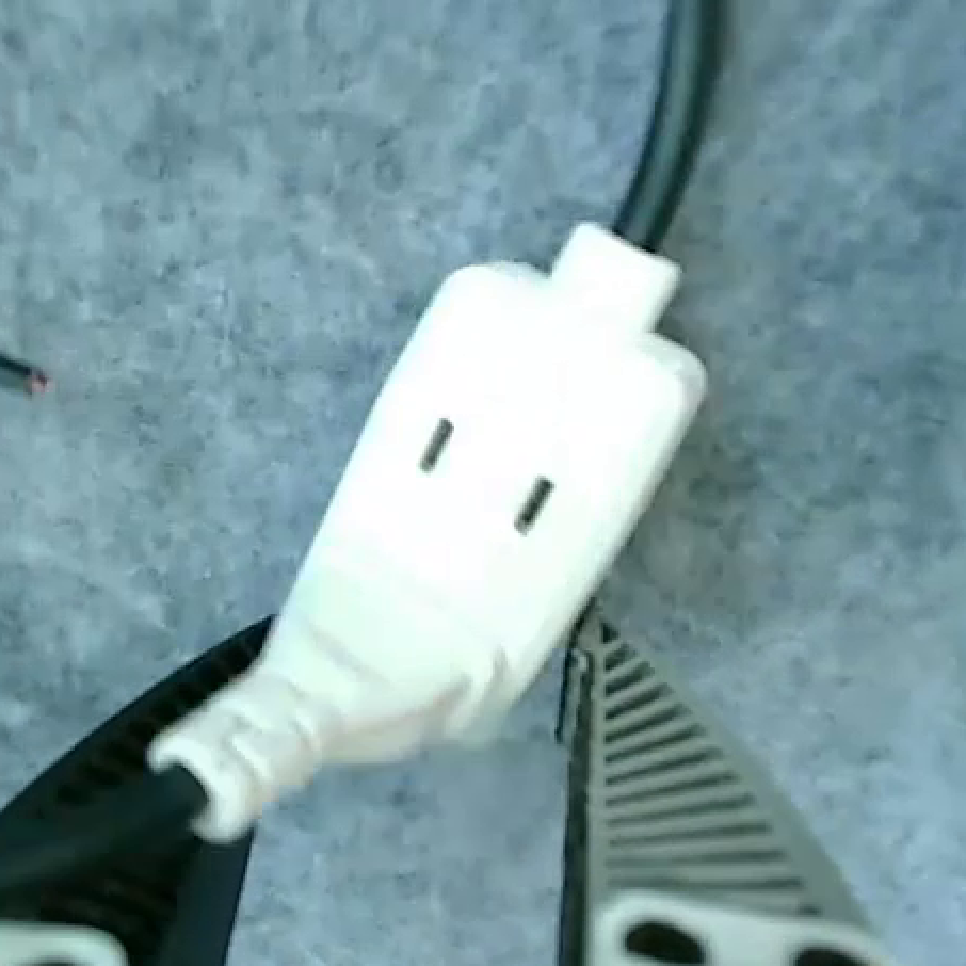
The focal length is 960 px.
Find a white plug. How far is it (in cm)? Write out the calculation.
Position in the image: (529, 416)
Opposite edges: (338, 486), (563, 628)
Span in pixels = sqrt((563 - 338)^2 + (628 - 486)^2) = 266 px
Real span ≈ 3.0 cm
Distance = focal length * real span / span in pixels = 960 * 3.0 / 266 = 10.8 cm
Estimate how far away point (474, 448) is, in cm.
10.6
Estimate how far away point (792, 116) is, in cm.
10.7
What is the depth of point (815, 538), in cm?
13.4
